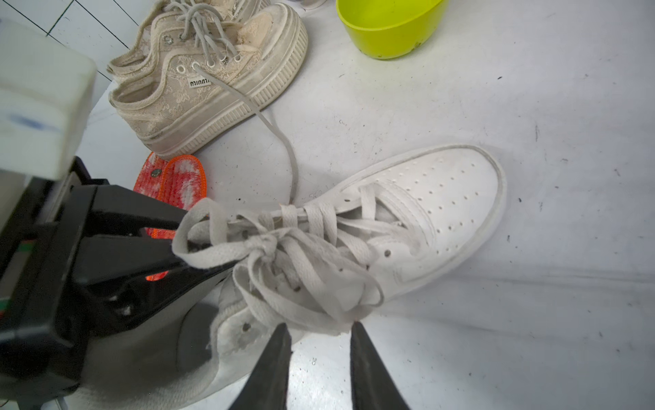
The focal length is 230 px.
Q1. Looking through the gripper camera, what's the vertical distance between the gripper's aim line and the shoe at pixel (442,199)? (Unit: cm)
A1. Up 2.5 cm.

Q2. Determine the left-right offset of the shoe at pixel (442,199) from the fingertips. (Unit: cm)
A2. Right 7.9 cm.

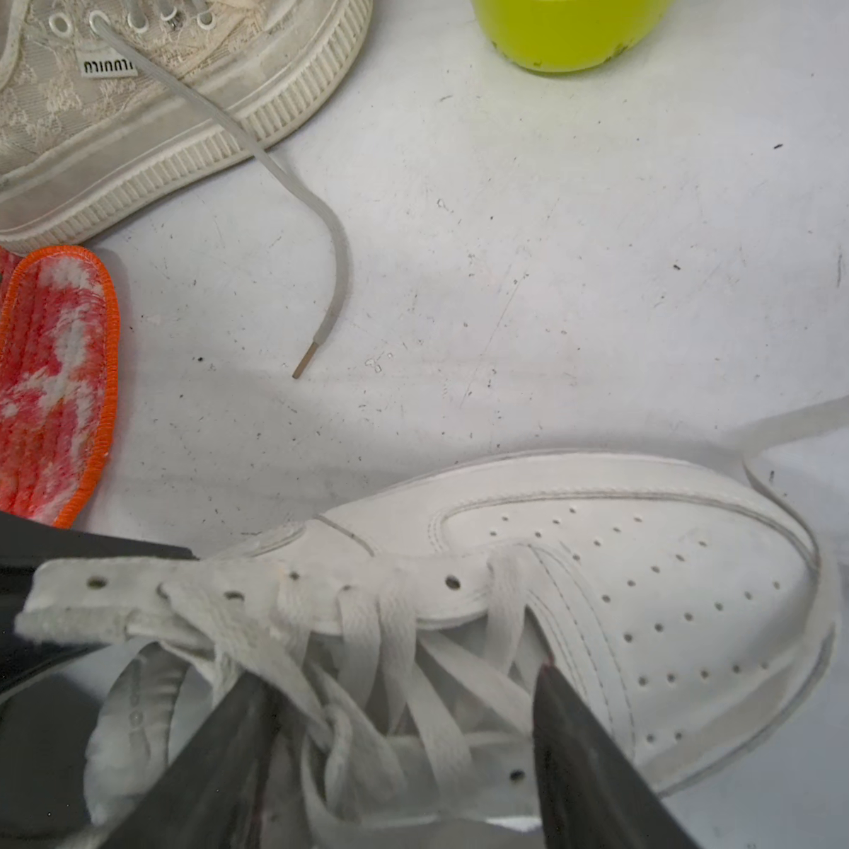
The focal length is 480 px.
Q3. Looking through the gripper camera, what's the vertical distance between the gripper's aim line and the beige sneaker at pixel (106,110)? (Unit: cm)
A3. Up 11.3 cm.

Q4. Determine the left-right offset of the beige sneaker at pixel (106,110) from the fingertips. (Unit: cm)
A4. Left 14.6 cm.

